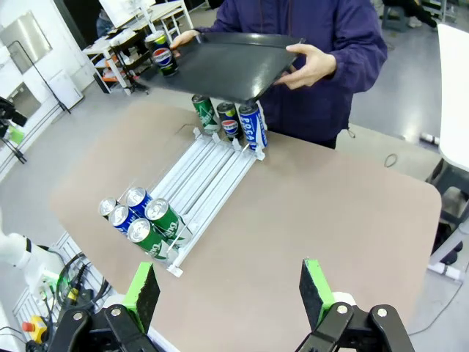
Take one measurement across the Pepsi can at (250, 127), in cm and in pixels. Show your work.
True size ≈ 5.2 cm
Edges: (243, 129), (263, 124)
Apparent size = √((263 − 243)² + (129 − 124)²) = 21 px
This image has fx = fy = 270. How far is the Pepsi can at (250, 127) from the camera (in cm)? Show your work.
Distance from the camera = focal length × true size / apparent size = 270 × 5.2 / 21 = 66.9 cm
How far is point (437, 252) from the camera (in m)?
0.997
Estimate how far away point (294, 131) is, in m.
0.823
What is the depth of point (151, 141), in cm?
87.4
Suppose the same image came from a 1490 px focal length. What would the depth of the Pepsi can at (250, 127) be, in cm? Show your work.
Distance from the camera = focal length × true size / apparent size = 1490 × 5.2 / 21 = 369.0 cm
